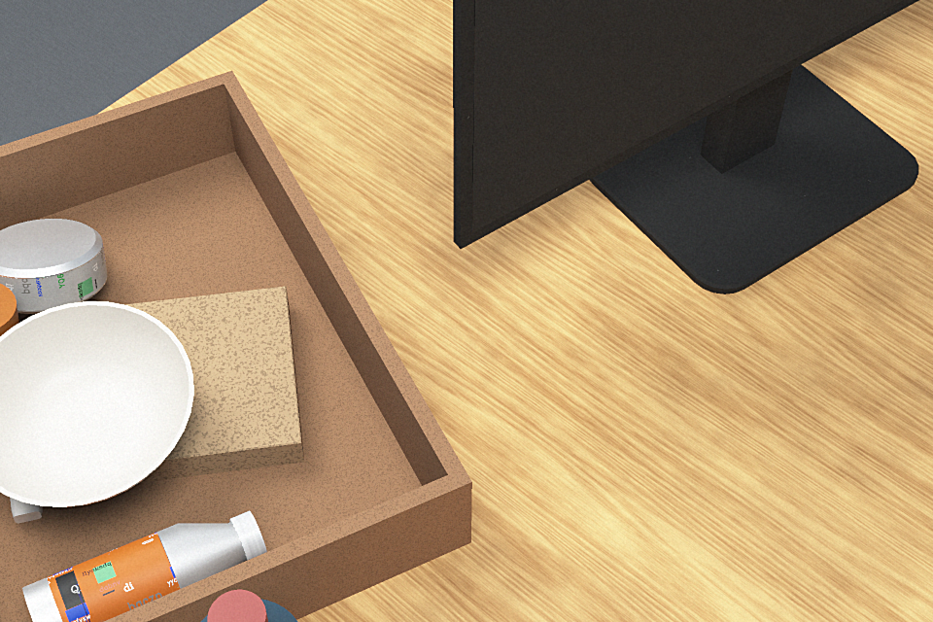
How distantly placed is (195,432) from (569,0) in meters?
0.37

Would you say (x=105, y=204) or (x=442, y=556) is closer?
(x=442, y=556)

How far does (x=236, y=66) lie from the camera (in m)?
1.21

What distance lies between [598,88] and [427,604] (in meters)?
0.34

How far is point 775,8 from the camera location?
987 millimetres

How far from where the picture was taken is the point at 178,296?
3.459 ft

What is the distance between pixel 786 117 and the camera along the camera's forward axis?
1.16m

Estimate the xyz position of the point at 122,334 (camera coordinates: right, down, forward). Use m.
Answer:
(-0.226, 0.016, 0.962)

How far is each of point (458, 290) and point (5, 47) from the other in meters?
1.41

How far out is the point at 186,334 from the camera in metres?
1.00

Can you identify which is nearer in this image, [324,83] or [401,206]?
[401,206]

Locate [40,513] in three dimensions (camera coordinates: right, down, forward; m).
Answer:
(-0.274, 0.130, 0.937)

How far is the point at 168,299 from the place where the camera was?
1021mm

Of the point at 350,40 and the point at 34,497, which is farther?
the point at 350,40

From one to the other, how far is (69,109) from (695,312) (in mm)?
1356

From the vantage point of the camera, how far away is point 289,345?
39.27 inches

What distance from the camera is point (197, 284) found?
3.483ft

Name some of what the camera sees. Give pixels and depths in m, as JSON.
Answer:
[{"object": "bowl", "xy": [88, 402], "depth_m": 0.957}, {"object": "bottle", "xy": [144, 570], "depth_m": 0.866}]
